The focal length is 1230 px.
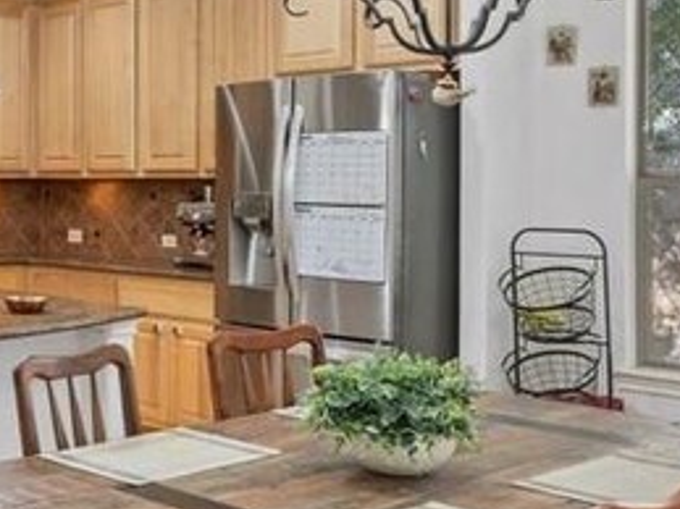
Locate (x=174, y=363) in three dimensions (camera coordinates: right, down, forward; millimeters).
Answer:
(-811, 534, 5963)

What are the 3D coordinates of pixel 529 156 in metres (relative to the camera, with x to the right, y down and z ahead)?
(0.73, -0.38, 5.03)

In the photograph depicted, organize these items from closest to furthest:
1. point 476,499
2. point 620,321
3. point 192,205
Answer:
point 476,499
point 620,321
point 192,205

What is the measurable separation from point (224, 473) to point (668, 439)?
1.03 meters

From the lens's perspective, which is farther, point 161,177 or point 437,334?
point 161,177

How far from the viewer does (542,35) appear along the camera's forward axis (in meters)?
4.98

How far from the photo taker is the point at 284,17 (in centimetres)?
562

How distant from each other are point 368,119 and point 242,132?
2.39 ft

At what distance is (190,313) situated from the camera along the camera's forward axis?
592cm

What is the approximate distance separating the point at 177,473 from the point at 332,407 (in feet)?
1.06

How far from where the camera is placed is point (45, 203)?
741 centimetres

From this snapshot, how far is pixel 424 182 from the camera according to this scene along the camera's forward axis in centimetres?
494

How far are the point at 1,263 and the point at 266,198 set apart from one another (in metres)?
2.07

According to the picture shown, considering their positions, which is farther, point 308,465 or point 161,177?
point 161,177

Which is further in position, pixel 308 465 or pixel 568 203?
pixel 568 203

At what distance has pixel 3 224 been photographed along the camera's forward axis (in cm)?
724

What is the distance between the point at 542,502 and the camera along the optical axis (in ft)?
7.33

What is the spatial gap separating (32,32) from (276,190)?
2447 millimetres

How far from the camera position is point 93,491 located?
85.3 inches

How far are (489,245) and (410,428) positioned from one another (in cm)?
273

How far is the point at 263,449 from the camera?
2556 mm

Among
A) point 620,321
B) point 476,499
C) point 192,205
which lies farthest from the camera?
point 192,205

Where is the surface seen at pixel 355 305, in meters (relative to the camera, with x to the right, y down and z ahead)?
(0.06, 0.21, 5.01)
